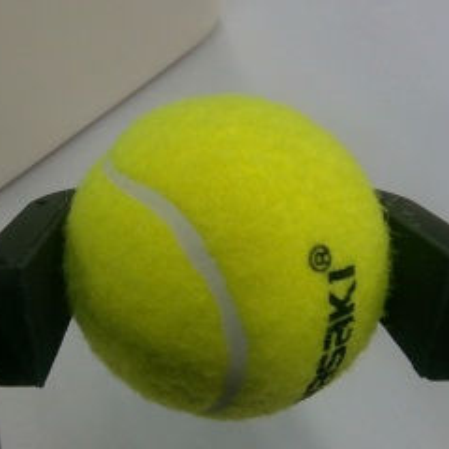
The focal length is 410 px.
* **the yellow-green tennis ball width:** 63 millimetres.
